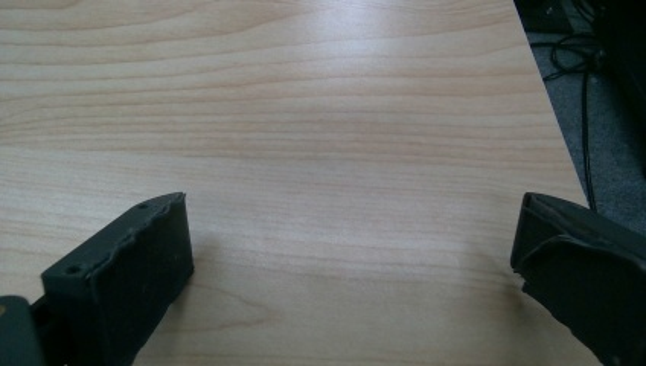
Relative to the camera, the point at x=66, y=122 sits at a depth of 12 cm.
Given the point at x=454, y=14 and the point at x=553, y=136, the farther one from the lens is the point at x=454, y=14.
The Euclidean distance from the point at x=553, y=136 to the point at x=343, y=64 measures 9 cm.
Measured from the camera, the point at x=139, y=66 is 13 cm away.
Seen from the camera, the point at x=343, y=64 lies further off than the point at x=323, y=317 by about 5 cm.
